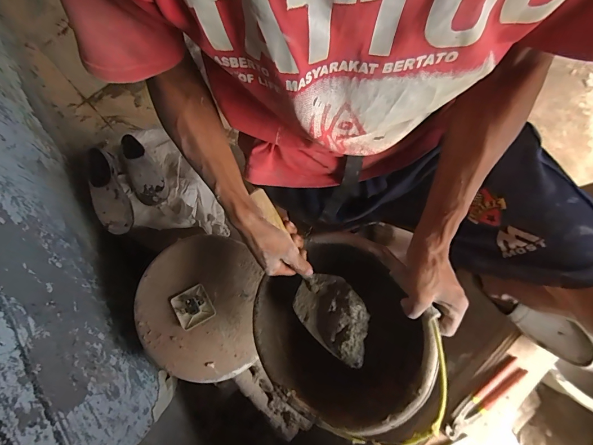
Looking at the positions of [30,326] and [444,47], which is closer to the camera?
[444,47]

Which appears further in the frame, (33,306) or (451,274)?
(33,306)

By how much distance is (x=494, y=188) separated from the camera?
0.459 meters

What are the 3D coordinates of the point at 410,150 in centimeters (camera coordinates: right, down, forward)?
(15.7, -10.1, 49.3)

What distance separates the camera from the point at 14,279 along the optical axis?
54.9cm

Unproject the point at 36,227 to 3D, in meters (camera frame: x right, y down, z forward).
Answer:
(-0.604, 0.011, 0.715)

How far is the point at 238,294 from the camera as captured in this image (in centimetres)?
77.7

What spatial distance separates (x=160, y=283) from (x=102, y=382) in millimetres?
225

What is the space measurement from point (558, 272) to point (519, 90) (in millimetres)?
217

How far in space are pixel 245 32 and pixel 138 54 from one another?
133 millimetres

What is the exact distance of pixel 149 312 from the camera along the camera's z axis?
0.728m

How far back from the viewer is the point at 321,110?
0.321m

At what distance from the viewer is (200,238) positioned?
81.6 centimetres

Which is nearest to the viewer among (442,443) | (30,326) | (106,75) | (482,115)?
(106,75)

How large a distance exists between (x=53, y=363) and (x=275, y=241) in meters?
0.448

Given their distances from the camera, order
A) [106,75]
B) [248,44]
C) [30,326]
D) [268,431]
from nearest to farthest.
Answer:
1. [248,44]
2. [106,75]
3. [30,326]
4. [268,431]

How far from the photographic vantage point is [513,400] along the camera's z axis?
754 millimetres

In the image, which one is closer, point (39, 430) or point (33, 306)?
point (39, 430)

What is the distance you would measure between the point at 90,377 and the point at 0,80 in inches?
42.01

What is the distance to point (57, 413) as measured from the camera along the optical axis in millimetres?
476

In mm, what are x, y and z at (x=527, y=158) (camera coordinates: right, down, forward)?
(282, -79, 448)

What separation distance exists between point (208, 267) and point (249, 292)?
115mm

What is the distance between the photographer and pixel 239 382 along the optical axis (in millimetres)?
829
